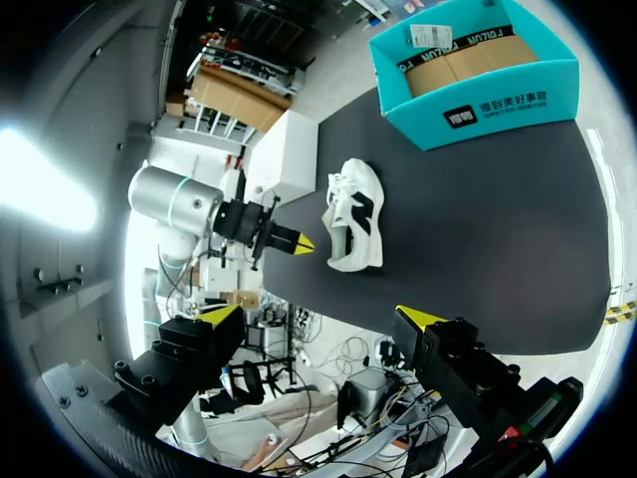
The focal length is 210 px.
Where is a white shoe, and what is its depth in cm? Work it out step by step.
Pixel: (354, 191)
Edge pixels: (324, 214), (378, 215)
Size in the image = √((378 - 324)² + (215 - 214)²) = 54 px
Real size ≈ 12.8 cm
Distance from the camera = focal length · real size / size in the image = 210 · 12.8 / 54 = 49.8 cm
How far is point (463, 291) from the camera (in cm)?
30.9
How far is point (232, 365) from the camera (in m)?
1.563
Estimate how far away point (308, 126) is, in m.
0.730
